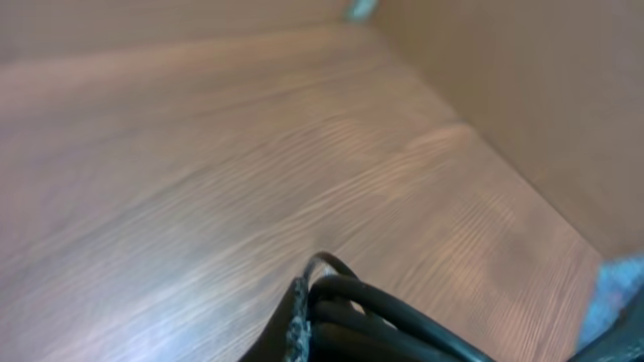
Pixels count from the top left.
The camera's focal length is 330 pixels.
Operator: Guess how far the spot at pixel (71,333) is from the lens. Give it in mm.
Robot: Around 300 mm
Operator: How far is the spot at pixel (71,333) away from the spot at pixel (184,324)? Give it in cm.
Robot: Around 9.7 cm
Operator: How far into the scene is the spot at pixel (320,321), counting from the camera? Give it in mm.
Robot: Around 69 mm
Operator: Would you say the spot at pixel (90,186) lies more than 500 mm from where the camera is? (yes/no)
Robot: No
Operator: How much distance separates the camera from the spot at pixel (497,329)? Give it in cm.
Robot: Around 48.1 cm
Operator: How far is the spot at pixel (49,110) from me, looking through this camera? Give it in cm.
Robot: Around 41.1 cm
